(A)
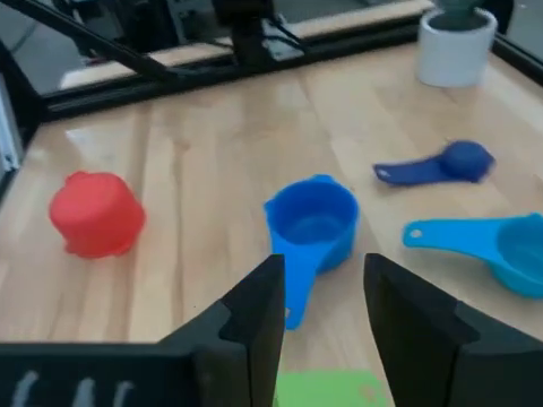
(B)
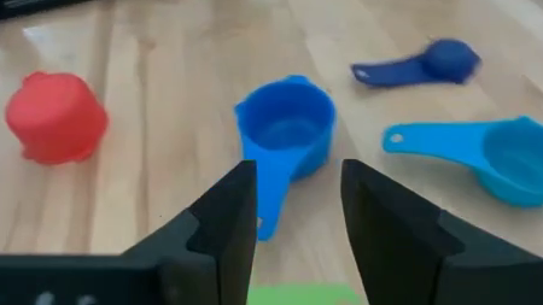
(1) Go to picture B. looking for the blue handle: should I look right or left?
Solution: right
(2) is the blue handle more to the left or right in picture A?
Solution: right
